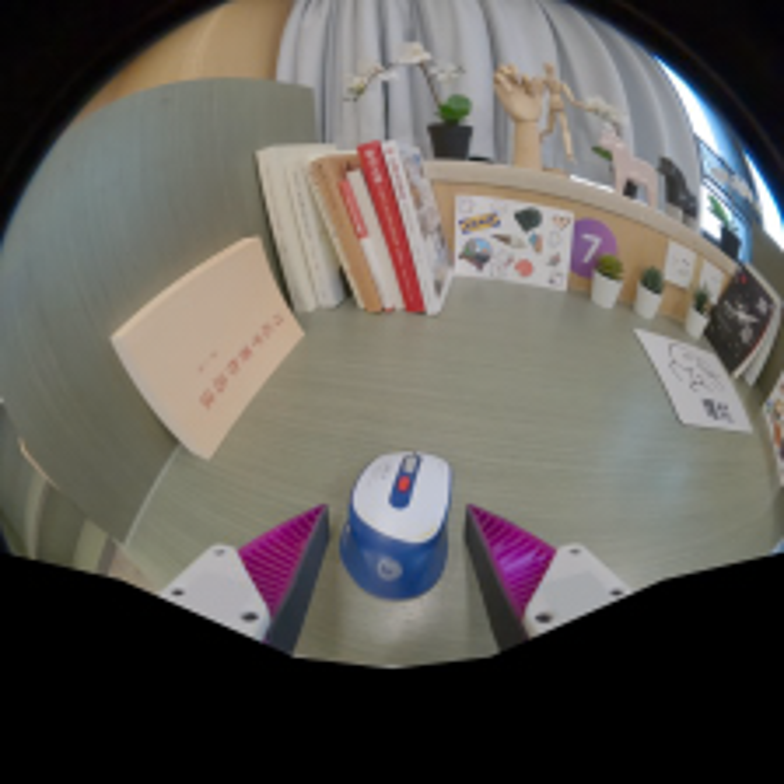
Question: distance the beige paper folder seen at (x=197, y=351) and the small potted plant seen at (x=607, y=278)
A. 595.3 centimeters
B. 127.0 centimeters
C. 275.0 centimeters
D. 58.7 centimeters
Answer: D. 58.7 centimeters

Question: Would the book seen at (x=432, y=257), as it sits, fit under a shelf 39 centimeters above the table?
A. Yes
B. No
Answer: A. Yes

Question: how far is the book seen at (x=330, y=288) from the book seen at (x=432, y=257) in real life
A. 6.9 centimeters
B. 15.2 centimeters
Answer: B. 15.2 centimeters

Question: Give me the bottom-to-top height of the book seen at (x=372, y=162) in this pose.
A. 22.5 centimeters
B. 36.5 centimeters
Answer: A. 22.5 centimeters

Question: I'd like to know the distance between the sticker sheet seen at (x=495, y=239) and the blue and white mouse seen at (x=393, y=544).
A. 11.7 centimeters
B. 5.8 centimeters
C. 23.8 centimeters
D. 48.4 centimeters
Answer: D. 48.4 centimeters

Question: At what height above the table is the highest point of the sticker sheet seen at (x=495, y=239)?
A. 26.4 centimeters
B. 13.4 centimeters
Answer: B. 13.4 centimeters

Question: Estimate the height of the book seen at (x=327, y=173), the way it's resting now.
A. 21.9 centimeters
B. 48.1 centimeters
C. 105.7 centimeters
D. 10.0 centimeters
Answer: A. 21.9 centimeters

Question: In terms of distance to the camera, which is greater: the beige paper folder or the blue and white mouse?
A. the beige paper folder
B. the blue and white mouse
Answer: A. the beige paper folder

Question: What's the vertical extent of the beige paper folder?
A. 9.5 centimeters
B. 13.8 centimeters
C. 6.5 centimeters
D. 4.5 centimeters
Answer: B. 13.8 centimeters

